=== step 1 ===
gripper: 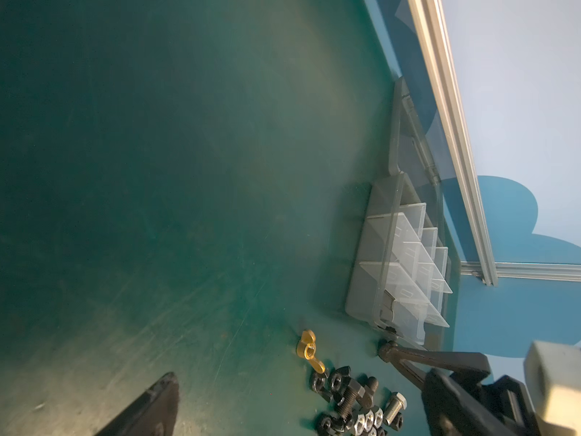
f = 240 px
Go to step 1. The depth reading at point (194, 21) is 7.0 inches.
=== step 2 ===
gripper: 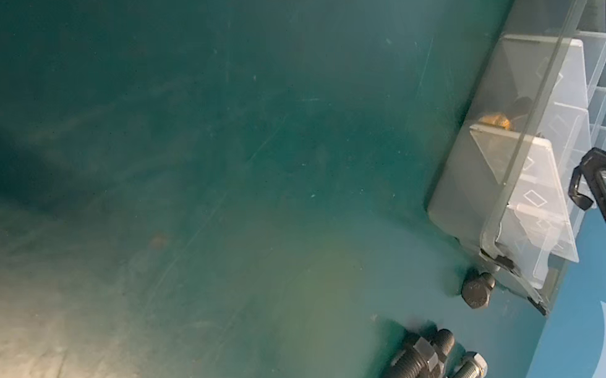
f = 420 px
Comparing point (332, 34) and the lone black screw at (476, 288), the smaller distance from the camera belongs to point (332, 34).
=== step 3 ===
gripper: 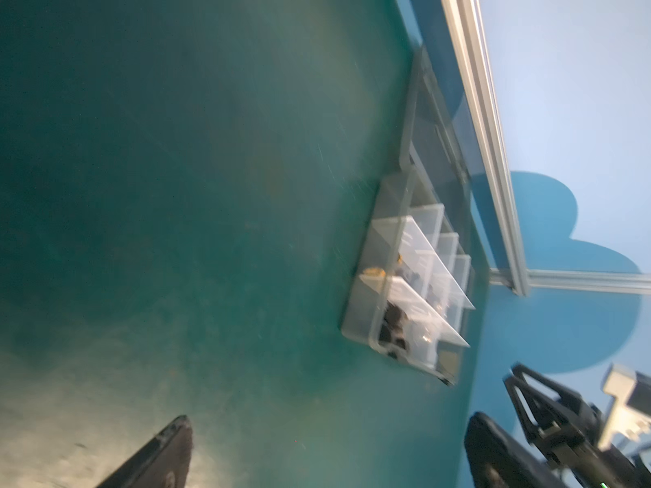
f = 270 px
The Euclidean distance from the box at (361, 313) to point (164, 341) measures 6.8 inches.
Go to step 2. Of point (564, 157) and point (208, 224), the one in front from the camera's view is point (208, 224).
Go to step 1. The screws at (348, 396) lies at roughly 10.9 inches from the camera.
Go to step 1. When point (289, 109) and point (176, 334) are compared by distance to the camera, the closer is point (176, 334).
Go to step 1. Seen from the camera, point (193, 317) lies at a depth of 6.7 inches.
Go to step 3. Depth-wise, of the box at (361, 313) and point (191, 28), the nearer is point (191, 28).
